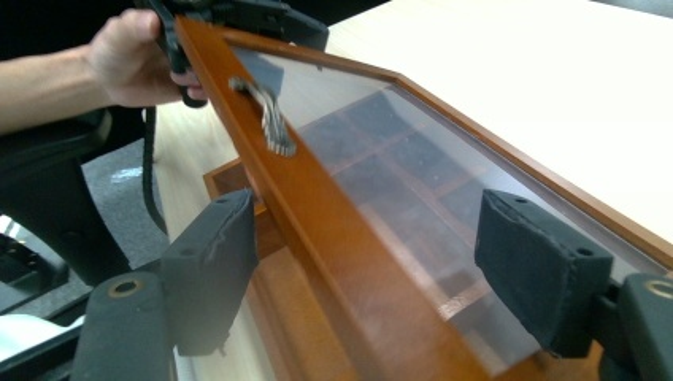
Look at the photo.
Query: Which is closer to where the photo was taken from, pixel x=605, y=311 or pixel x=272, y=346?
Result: pixel x=605, y=311
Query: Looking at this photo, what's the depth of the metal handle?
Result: 133 mm
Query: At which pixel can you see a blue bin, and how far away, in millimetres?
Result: I can't see the blue bin here.
